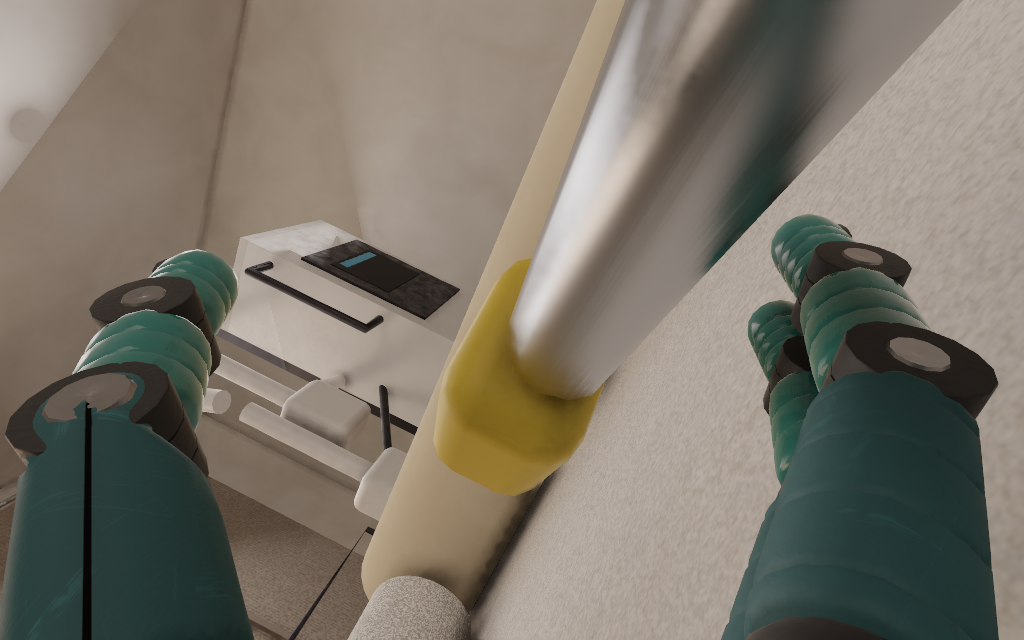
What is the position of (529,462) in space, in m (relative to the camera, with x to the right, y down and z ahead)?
(0.005, 0.044, 0.158)

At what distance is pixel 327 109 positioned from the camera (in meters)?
2.790

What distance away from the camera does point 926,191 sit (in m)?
0.219

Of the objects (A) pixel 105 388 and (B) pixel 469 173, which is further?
(B) pixel 469 173

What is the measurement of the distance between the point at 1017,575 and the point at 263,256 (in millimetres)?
2297

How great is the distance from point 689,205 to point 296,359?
2.348 m

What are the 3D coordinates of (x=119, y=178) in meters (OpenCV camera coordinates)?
(-1.895, -0.683, 2.476)

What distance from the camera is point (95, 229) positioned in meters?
2.479

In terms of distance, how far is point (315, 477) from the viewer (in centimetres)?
353.2

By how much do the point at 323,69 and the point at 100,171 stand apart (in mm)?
1164

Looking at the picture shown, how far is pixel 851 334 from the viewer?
74mm

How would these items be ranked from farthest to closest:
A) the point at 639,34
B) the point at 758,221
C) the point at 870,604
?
the point at 758,221, the point at 639,34, the point at 870,604

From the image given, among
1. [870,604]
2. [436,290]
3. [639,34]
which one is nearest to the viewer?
[870,604]

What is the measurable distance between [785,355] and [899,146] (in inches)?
8.75

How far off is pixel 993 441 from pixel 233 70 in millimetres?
3466

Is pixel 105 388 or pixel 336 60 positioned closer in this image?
pixel 105 388

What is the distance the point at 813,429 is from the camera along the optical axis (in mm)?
64

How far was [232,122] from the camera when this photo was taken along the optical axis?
292.3cm

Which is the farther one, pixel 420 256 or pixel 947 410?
pixel 420 256

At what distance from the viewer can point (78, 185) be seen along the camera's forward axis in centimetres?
229.9

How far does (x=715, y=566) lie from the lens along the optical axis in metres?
0.241

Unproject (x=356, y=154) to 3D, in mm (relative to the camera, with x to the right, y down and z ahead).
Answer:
(-860, -915, 2834)

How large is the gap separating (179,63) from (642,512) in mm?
3068
